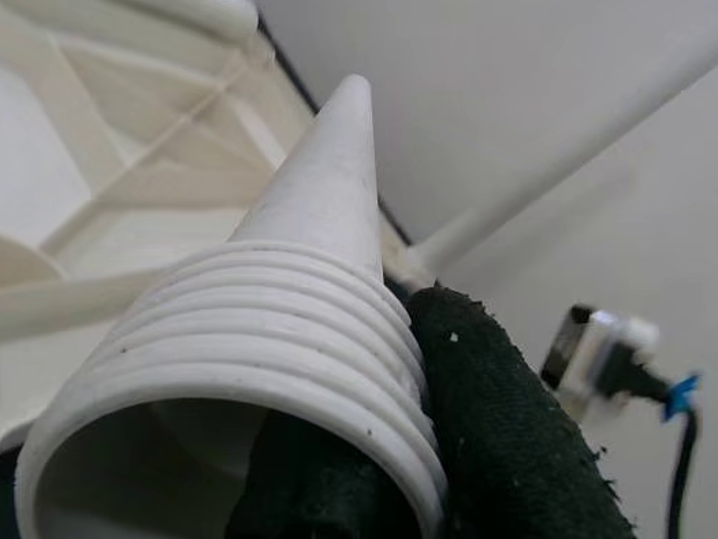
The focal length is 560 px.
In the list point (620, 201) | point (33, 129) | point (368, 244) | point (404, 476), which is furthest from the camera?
point (620, 201)

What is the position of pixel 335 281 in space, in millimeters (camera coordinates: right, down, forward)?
(-3, 2, 70)

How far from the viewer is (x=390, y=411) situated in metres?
0.06

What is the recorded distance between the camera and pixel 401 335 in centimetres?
7.2

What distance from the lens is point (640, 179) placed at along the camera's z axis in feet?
2.13

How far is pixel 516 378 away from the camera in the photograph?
0.07 metres

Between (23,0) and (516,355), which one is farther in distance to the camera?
(23,0)

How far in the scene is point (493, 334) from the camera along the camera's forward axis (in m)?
0.07

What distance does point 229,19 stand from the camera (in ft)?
1.70

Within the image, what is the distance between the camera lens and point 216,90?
0.47m

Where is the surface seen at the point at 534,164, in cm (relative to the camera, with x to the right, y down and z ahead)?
(17.6, -10.5, 55.8)

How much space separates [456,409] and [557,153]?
53.8 centimetres

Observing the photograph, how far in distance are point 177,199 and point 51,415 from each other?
1.028 feet

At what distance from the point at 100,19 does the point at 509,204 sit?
0.39 m

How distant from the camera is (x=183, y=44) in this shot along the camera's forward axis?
0.47 metres

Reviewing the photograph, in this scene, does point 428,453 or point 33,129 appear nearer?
point 428,453

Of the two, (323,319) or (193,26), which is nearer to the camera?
(323,319)

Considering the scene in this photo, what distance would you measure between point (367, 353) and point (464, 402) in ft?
0.04

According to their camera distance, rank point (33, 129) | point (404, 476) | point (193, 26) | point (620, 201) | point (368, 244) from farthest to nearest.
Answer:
point (620, 201)
point (193, 26)
point (33, 129)
point (368, 244)
point (404, 476)

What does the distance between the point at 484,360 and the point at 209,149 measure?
0.37m

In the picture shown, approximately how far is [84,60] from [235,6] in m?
0.20

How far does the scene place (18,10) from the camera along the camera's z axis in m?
0.34

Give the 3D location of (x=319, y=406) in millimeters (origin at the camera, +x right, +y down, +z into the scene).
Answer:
(-4, 13, 53)
